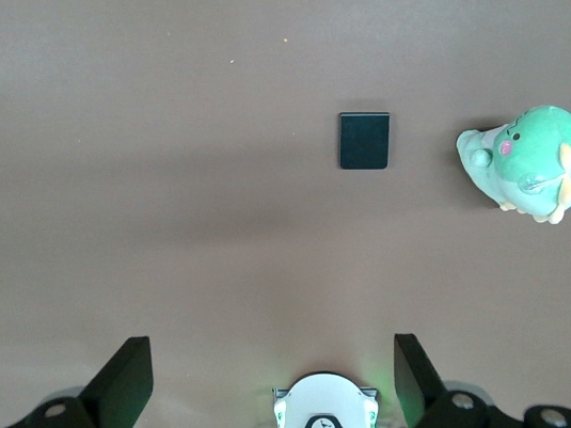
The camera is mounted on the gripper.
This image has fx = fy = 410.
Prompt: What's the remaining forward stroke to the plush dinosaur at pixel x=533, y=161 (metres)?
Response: 0.286 metres

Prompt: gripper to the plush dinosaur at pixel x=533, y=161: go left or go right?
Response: right

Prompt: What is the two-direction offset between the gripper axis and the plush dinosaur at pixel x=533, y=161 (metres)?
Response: 0.265 metres right, 0.060 metres up

